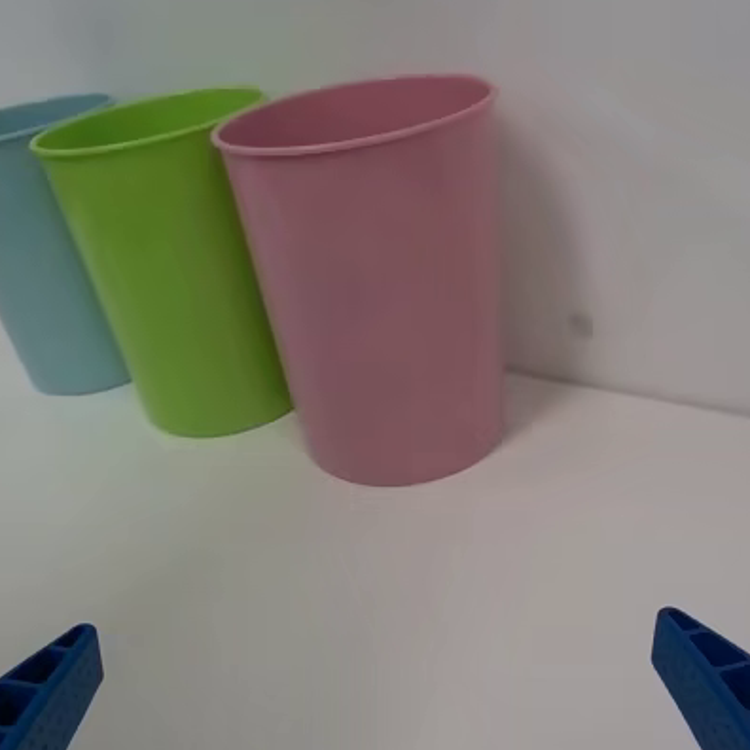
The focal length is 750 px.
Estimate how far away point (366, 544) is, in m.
0.449
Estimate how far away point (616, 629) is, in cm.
37.0
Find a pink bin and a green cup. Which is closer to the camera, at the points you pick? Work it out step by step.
Pink bin: pixel (372, 279), depth ~ 40.5 cm
Green cup: pixel (163, 262), depth ~ 48.9 cm
Comparison: 40.5 < 48.9
Closer to the camera: pink bin
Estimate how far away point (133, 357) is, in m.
0.551
